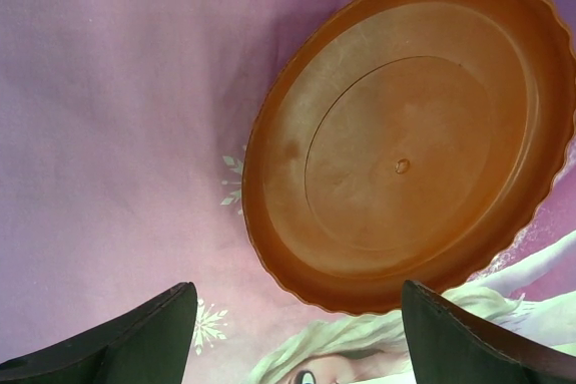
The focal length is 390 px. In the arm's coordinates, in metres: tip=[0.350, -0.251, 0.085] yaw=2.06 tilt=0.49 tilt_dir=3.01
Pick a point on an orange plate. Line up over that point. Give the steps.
Orange plate: pixel (413, 132)
Going straight down, the gripper lands at: (268, 235)
Error right in the image ≈ 0.077 m
Error up in the image ≈ 0.043 m
Image right, in the arm's axes = (cos(yaw), sin(yaw)) = (cos(2.06), sin(2.06)) = (-0.470, 0.883)
Image up, in the arm's axes = (-sin(yaw), cos(yaw)) = (-0.883, -0.470)
Move = error right × image right + error up × image up = 0.077 × (-0.470, 0.883) + 0.043 × (-0.883, -0.470) = (-0.074, 0.048) m
New position = tip + move = (0.350, -0.251) + (-0.074, 0.048) = (0.276, -0.203) m
Distance to move = √((-0.074)² + 0.048²) = 0.088 m
Lined up to begin with (within 0.02 m)? 0.088 ≥ 0.02, so no
